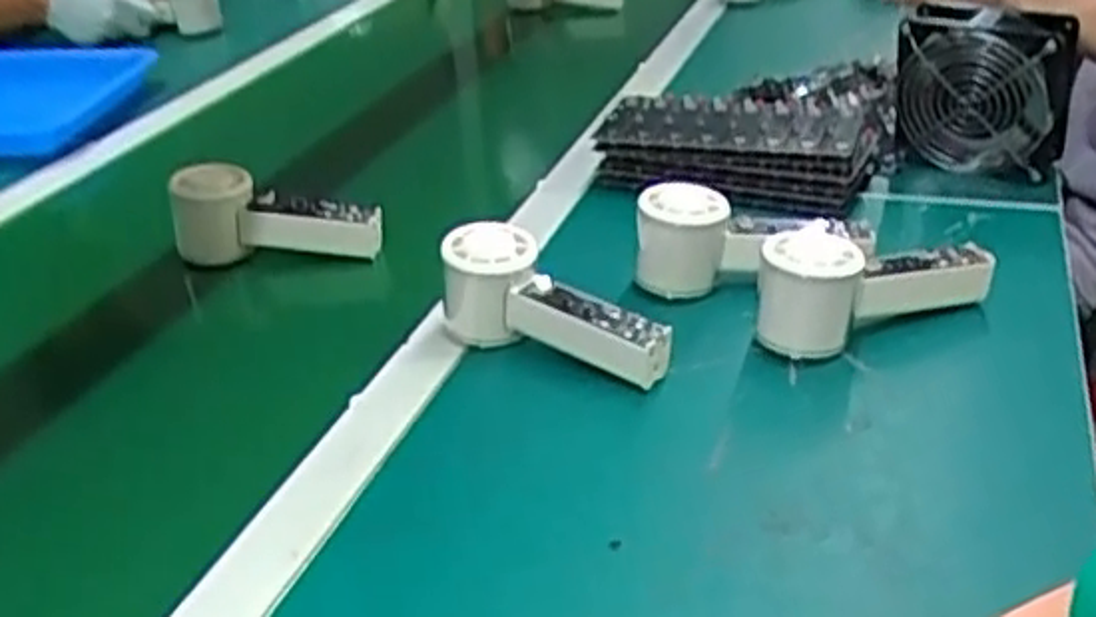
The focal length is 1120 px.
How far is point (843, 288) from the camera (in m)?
0.648
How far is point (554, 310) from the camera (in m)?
0.622
